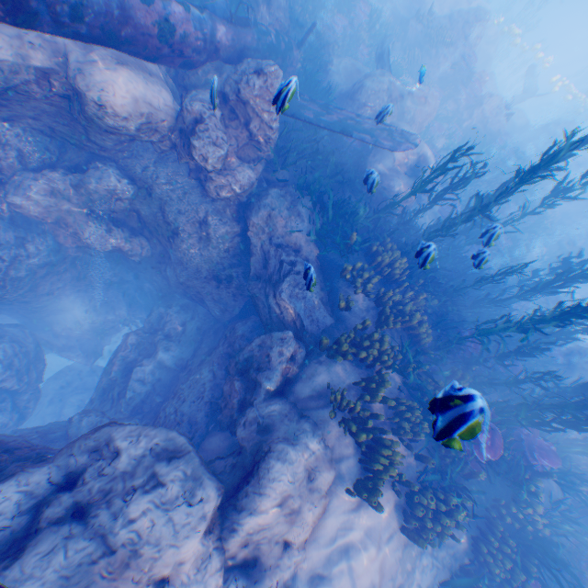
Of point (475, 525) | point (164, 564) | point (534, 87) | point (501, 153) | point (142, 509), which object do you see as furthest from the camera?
point (534, 87)

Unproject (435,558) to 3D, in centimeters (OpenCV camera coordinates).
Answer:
(358, 671, 747)

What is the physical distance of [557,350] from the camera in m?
12.9

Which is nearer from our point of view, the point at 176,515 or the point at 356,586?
the point at 176,515

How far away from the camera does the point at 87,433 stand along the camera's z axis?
5793mm

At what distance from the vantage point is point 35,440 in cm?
761

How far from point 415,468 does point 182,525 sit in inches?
227

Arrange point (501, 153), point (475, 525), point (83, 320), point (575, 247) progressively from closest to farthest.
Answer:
1. point (475, 525)
2. point (83, 320)
3. point (501, 153)
4. point (575, 247)

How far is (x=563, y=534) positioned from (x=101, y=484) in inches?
469

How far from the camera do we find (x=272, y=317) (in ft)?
27.1

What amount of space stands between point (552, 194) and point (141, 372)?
1535 centimetres

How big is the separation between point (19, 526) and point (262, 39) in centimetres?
1317

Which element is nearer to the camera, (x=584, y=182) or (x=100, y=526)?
(x=100, y=526)

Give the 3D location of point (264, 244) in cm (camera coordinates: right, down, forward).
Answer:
(-91, -149, 892)

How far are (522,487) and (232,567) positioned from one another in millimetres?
7595

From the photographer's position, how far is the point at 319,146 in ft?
33.9

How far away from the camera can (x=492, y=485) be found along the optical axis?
8328mm

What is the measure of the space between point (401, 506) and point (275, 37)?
48.5 ft

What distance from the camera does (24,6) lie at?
4629mm

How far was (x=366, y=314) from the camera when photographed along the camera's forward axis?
8367 mm

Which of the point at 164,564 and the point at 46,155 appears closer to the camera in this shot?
the point at 164,564

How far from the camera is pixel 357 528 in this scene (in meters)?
6.30

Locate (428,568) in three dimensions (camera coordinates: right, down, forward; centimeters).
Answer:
(334, 680, 729)
